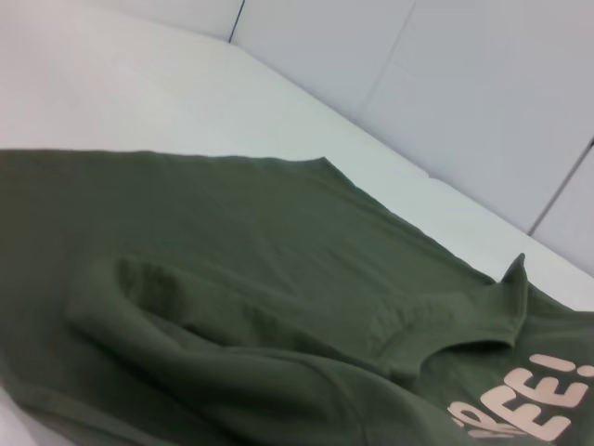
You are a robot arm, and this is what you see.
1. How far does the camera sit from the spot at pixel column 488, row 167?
0.925 meters
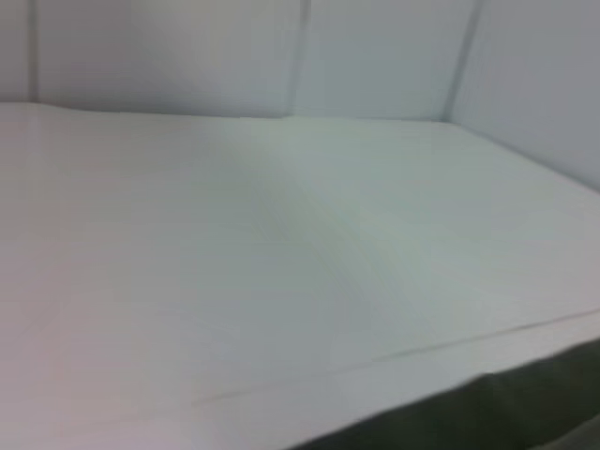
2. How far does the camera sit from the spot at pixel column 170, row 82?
0.847 meters
